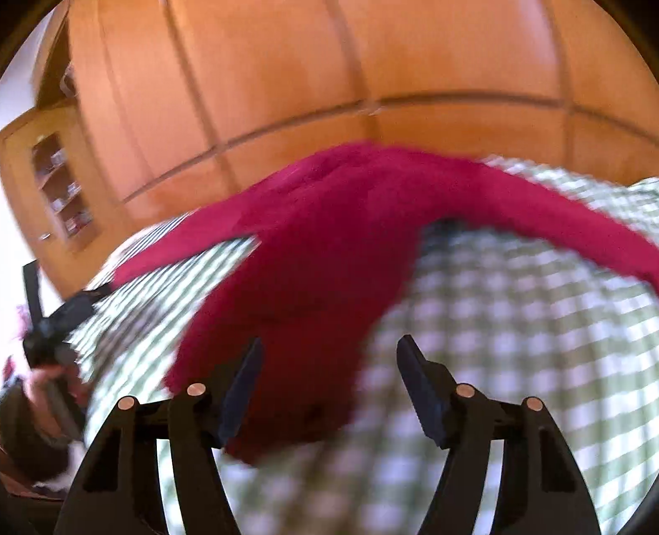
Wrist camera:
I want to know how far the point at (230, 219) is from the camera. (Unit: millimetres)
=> 367
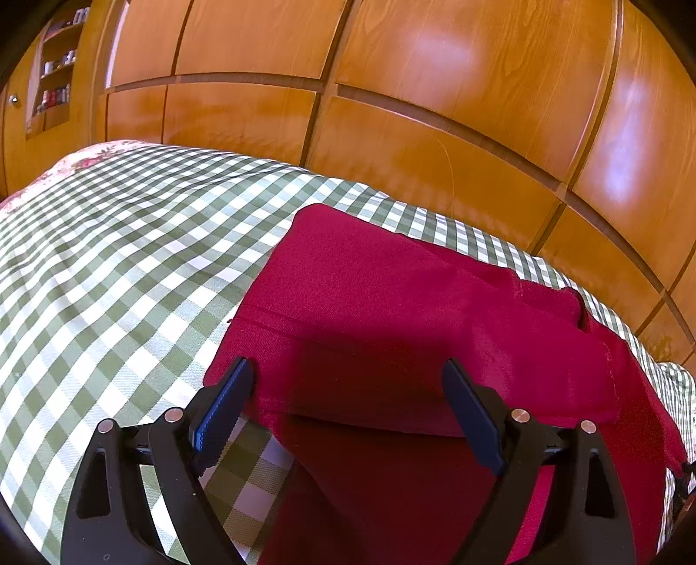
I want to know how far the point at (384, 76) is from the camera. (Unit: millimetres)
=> 277
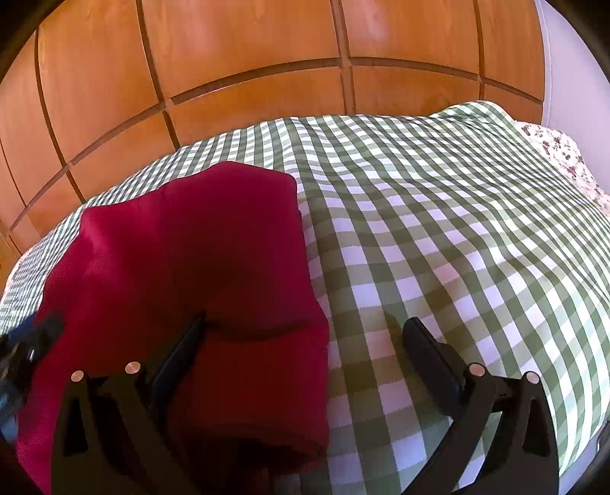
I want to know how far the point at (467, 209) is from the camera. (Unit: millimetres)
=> 174
